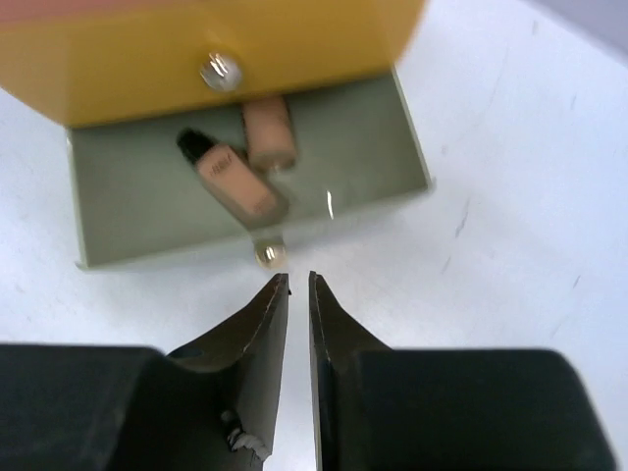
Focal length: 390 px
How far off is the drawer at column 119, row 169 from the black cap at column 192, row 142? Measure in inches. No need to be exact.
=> 2 in
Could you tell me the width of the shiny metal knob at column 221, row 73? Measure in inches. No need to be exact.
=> 1 in
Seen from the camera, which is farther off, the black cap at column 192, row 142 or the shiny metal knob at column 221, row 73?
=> The black cap
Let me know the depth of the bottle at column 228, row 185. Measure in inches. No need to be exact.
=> 11 in
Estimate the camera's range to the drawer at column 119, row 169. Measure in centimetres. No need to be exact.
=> 26 cm
